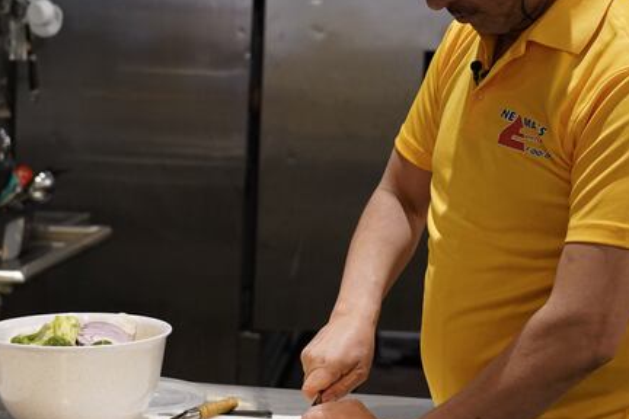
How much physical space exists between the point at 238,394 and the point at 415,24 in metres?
2.27

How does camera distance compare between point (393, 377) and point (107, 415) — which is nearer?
point (107, 415)

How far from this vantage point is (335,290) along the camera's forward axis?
384 cm

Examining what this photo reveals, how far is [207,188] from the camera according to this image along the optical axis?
3.74 metres

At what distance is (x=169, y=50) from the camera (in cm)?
369

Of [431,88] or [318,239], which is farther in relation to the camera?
[318,239]

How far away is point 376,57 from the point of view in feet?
12.4

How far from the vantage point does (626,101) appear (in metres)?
1.27

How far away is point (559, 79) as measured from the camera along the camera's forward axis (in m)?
1.36

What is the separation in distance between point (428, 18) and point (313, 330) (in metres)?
1.12

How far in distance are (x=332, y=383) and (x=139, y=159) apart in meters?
2.33

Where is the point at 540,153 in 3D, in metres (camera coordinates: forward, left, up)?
(1.37, -0.25, 0.06)

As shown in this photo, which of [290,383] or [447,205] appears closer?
[447,205]

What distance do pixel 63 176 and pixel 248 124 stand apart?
0.58 m

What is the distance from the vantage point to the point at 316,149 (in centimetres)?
380

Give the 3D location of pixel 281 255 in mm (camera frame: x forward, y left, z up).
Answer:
(3810, 100, -140)

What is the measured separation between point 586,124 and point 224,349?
2.57m

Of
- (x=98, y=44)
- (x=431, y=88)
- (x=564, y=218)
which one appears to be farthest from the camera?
(x=98, y=44)

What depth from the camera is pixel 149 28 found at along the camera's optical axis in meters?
3.69

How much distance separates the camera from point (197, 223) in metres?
3.75

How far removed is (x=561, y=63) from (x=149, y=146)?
8.15 feet

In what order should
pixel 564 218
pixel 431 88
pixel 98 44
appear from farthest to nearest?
pixel 98 44, pixel 431 88, pixel 564 218

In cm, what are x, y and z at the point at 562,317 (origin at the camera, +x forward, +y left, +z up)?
(127, -25, -11)
